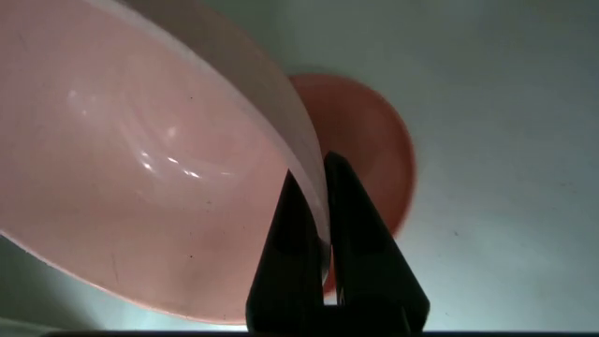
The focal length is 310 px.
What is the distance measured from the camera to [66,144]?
0.146m

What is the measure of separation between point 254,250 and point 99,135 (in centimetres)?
9.5

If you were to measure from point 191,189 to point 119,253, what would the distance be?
0.049 meters

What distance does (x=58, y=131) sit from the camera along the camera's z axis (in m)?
0.142

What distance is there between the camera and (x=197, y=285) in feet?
0.504

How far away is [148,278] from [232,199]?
6.0 cm

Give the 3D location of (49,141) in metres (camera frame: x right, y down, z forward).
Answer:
(-0.116, -0.013, 0.141)

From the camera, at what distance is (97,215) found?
0.157 meters

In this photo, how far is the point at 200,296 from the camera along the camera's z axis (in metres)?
0.151

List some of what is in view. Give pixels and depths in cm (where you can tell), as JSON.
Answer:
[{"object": "darker reddish dish", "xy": [380, 149]}, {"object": "pink bowl", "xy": [140, 160], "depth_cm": 15.9}]

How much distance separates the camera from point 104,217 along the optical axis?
0.158m

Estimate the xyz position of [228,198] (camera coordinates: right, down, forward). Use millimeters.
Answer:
(-36, 16, 158)

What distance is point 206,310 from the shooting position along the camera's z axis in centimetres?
14.6

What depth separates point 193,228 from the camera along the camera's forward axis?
163 mm

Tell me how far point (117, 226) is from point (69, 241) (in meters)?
0.021
